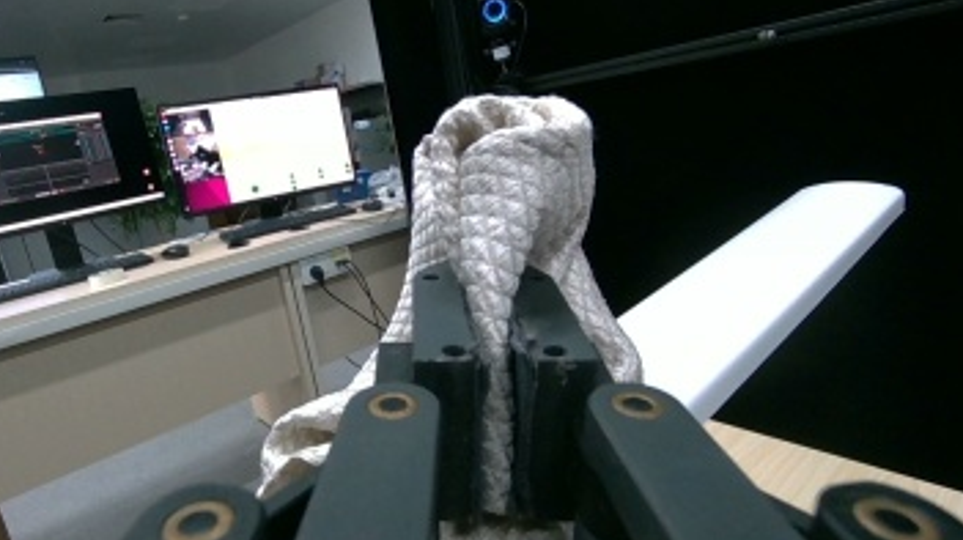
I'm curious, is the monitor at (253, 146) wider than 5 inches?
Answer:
Yes
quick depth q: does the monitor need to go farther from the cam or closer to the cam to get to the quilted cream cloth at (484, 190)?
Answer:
Closer
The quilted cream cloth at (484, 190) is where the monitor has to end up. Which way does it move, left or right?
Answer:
Right
